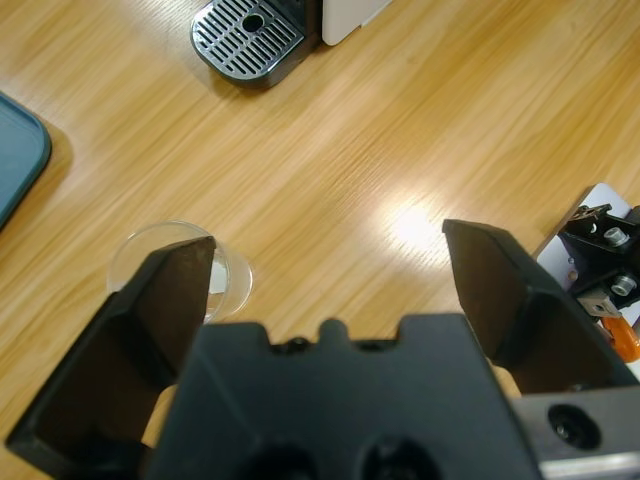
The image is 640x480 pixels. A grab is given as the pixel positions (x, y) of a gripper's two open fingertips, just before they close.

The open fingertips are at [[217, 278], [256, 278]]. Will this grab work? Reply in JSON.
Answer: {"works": true}

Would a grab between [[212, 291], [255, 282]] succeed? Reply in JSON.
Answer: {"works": true}

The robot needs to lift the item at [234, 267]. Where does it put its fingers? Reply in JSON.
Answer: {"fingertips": [[208, 283], [263, 281]]}

